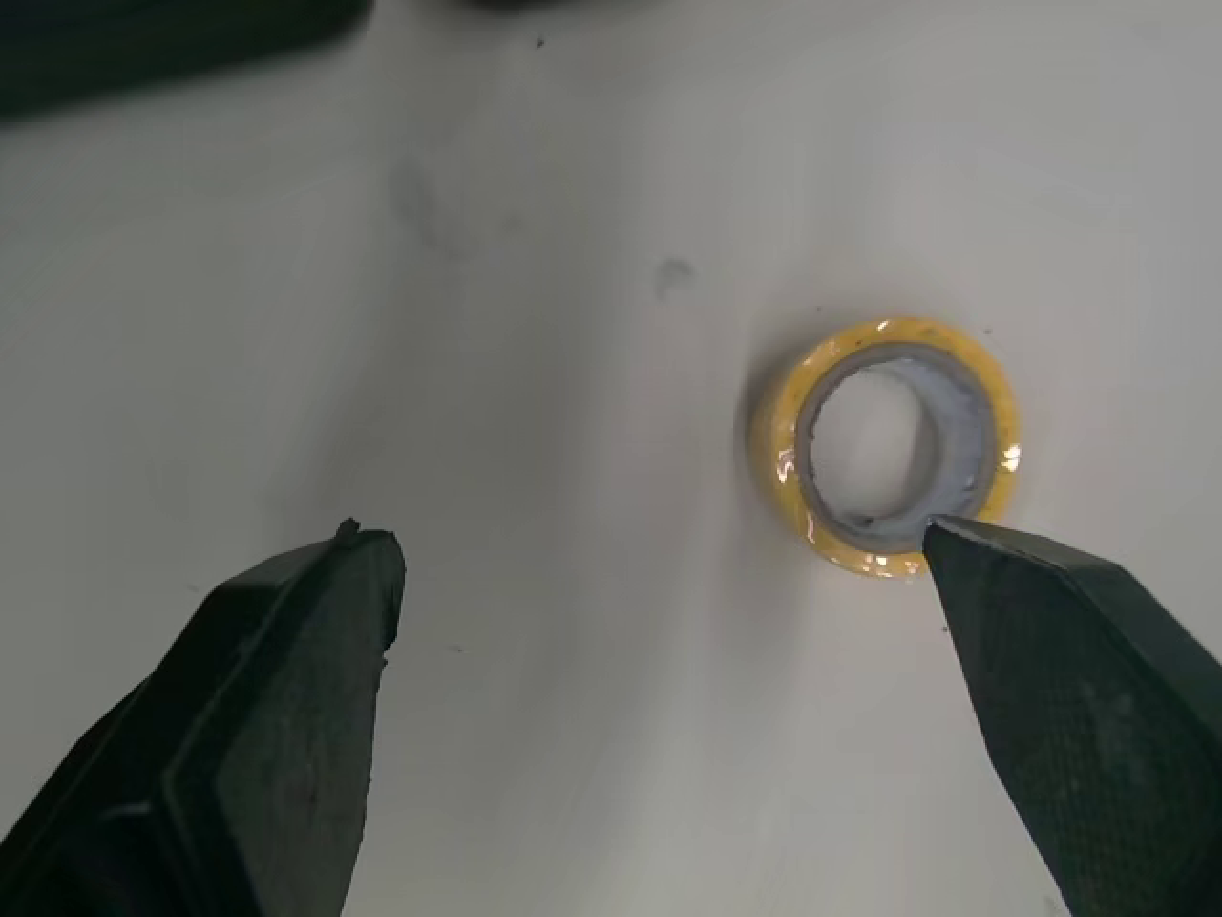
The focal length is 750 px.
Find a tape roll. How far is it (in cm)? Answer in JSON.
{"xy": [961, 386], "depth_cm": 12.7}
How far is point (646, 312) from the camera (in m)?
0.128
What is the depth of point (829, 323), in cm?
12.9
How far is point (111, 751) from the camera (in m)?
0.056
